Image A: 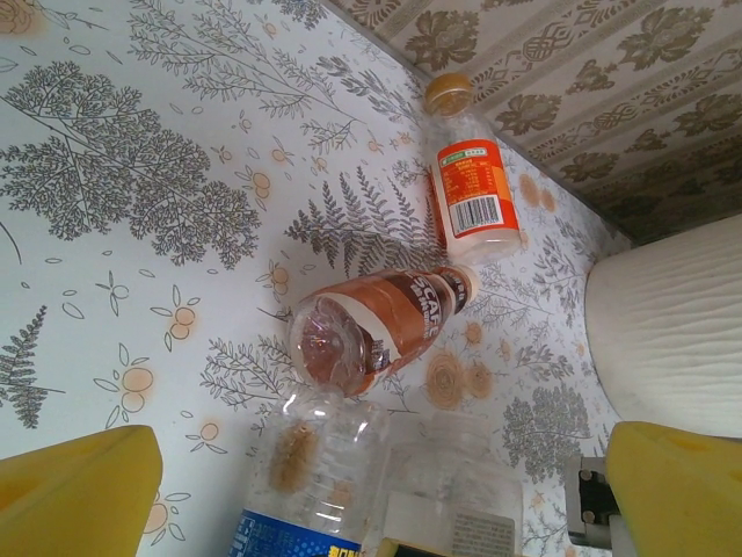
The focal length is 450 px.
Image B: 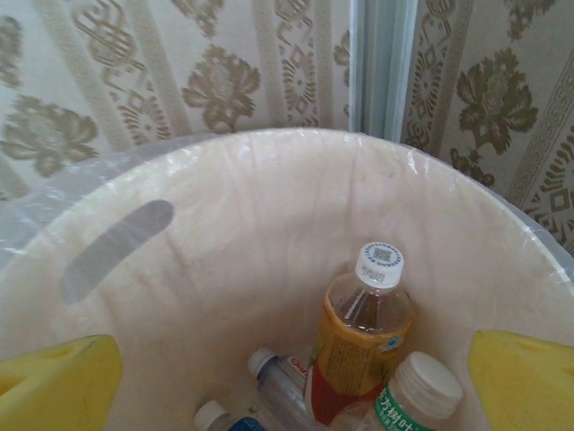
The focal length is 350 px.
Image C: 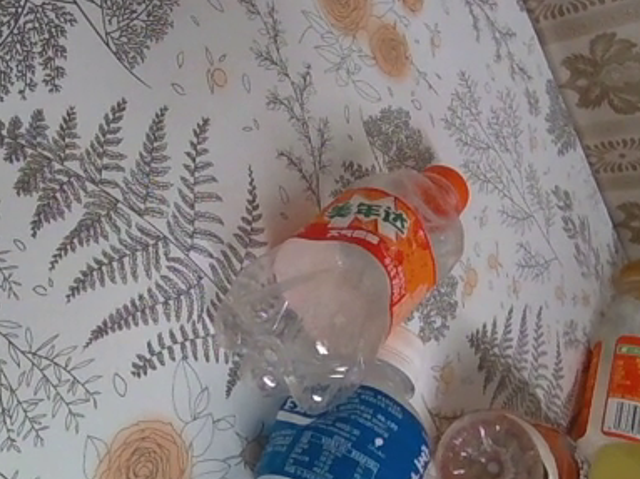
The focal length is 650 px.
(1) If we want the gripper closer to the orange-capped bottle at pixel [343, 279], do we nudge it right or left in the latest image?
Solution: Right.
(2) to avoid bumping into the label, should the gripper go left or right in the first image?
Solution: Left.
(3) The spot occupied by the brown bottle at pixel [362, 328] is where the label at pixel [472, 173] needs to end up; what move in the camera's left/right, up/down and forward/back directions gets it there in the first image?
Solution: 80 mm to the left, 103 mm down, 126 mm back.
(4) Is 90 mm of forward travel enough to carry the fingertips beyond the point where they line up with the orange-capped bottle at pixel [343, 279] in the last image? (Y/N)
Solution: N.
